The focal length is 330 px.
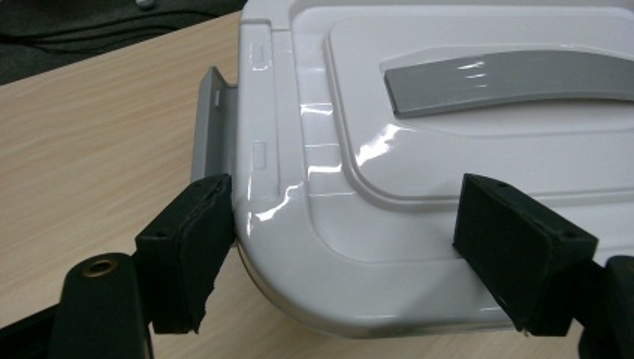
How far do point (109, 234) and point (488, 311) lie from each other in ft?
0.784

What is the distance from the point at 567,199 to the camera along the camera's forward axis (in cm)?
11.1

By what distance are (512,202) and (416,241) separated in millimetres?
30

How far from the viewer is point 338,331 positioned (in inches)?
3.21

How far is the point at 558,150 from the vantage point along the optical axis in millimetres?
128

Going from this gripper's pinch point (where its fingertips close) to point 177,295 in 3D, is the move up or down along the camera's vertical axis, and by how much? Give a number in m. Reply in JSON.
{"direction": "down", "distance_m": 0.017}

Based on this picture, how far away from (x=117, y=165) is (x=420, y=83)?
23.6 centimetres

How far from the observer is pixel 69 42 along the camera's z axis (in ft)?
4.043

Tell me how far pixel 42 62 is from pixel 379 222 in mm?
1544

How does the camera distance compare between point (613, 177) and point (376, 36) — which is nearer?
point (613, 177)

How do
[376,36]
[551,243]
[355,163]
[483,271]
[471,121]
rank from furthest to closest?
[376,36]
[471,121]
[355,163]
[483,271]
[551,243]

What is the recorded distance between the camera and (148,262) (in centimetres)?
6.5

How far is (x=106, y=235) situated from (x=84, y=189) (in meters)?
0.046

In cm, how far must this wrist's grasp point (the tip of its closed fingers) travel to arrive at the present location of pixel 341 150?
2.1

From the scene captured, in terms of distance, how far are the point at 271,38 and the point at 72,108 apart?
0.762 ft

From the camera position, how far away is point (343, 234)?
0.100 m

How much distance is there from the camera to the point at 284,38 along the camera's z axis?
0.526ft

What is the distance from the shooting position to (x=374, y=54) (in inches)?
6.37

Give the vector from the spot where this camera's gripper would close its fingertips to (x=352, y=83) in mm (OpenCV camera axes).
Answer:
(6, -51, 33)

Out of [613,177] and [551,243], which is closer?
[551,243]

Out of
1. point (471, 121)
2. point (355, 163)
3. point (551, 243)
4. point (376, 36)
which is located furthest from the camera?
point (376, 36)

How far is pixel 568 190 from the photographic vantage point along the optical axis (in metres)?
0.114

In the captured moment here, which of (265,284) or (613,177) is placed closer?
(265,284)

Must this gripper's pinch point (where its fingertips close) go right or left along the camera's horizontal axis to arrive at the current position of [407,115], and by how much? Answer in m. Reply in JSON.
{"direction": "right", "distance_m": 0.027}

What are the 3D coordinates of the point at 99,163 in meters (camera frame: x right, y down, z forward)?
(-0.173, -0.013, 0.257)

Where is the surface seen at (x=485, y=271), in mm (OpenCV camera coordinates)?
(43, 24, 83)

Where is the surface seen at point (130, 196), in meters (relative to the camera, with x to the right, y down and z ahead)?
(-0.140, 0.013, 0.243)
